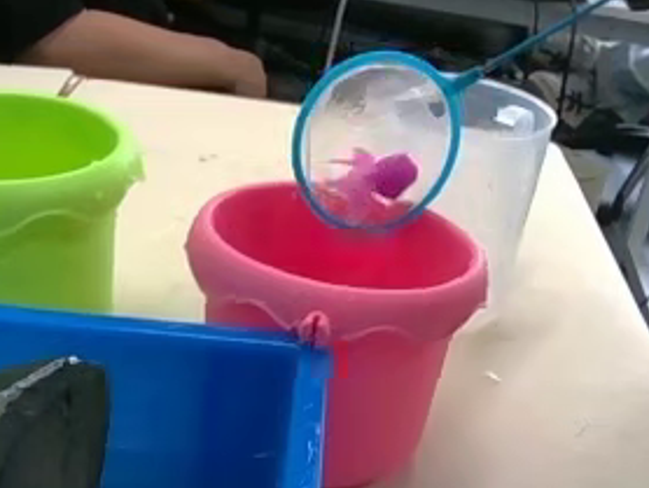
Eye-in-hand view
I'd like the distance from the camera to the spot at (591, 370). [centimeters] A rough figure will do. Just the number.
45

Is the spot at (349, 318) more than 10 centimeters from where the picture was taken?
Yes.

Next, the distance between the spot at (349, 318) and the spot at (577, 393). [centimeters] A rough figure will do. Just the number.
17

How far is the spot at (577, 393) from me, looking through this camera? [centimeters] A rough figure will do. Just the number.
43

